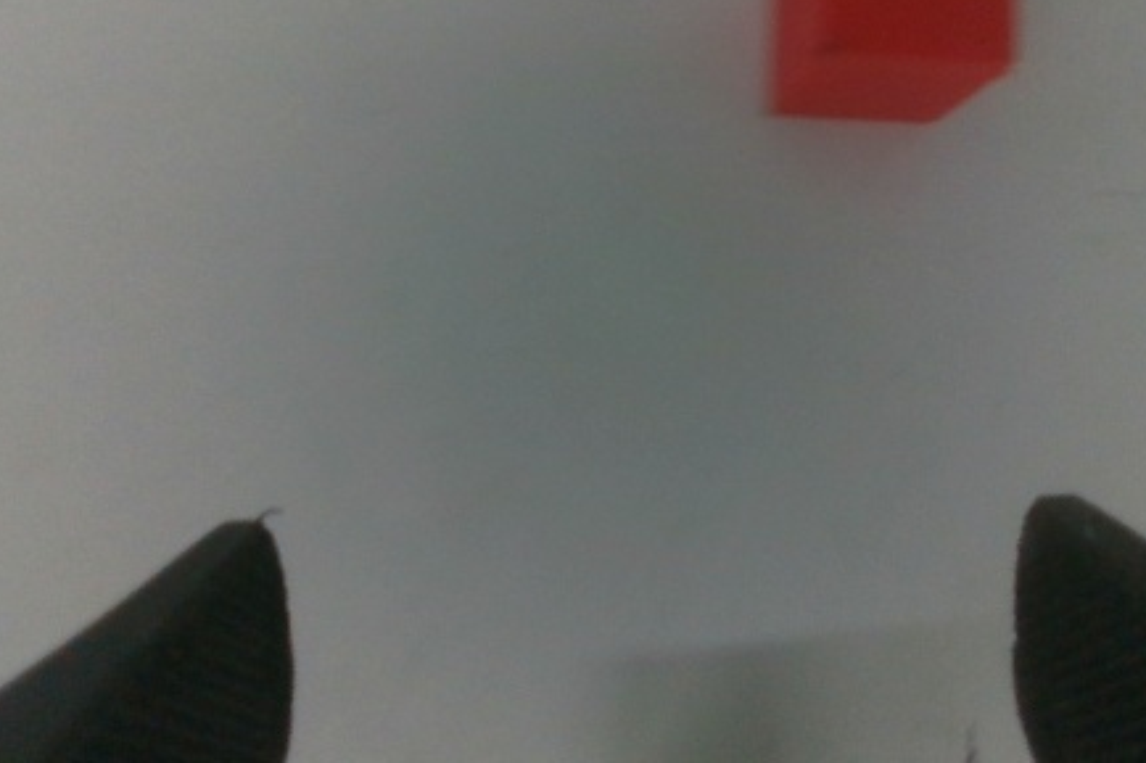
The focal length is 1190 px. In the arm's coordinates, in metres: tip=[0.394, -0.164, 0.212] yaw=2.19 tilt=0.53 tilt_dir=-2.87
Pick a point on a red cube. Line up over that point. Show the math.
Red cube: pixel (893, 1)
Going straight down, the gripper lands at: (490, 508)
Error right in the picture ≈ 0.094 m
Error up in the picture ≈ 0.121 m
Picture right, in the arm's axes = (cos(yaw), sin(yaw)) = (cos(2.19), sin(2.19)) = (-0.580, 0.814)
Picture up, in the arm's axes = (-sin(yaw), cos(yaw)) = (-0.814, -0.580)
Move = error right × picture right + error up × picture up = 0.094 × (-0.580, 0.814) + 0.121 × (-0.814, -0.580) = (-0.153, 0.006) m
New position = tip + move = (0.394, -0.164) + (-0.153, 0.006) = (0.241, -0.158) m
Length of the move = √((-0.153)² + 0.006²) = 0.153 m
Lined up to begin with (within 0.02 m)? 0.153 ≥ 0.02, so no
